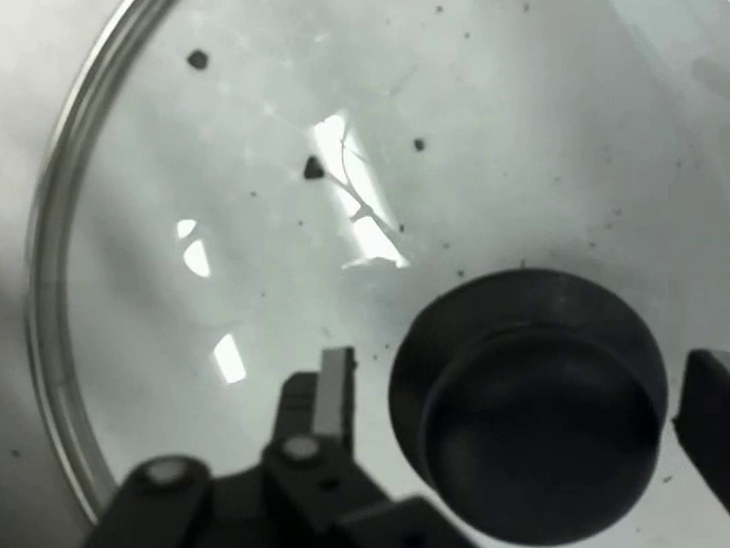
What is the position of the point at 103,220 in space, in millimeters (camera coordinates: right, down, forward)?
(-68, -14, 212)

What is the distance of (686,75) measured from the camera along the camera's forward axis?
0.190 metres

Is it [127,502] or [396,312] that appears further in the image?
[396,312]

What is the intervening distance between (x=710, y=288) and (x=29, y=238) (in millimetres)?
176

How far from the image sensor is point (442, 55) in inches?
7.62

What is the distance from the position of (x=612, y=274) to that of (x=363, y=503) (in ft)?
0.387

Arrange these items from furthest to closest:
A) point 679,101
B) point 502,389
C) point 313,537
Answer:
point 679,101 → point 502,389 → point 313,537

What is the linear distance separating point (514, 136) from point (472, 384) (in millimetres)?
65

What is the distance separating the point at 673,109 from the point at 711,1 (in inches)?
0.96

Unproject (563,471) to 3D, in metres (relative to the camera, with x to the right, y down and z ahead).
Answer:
(0.041, 0.041, 0.166)

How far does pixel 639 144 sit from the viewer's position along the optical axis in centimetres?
19.5

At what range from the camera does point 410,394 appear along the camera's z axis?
187 millimetres

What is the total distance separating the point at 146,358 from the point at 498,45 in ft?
0.400

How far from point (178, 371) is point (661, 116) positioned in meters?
0.140

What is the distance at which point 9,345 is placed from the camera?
22.5 cm

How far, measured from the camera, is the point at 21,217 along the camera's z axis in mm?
215

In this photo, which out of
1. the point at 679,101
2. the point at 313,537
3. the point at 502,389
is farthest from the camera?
the point at 679,101

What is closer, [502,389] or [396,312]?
[502,389]

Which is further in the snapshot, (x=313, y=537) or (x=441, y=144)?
(x=441, y=144)

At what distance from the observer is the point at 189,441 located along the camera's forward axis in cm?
22.6

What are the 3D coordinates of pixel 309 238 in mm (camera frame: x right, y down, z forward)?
(-14, -9, 208)

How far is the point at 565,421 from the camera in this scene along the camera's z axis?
164mm

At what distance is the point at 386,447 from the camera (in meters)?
0.221
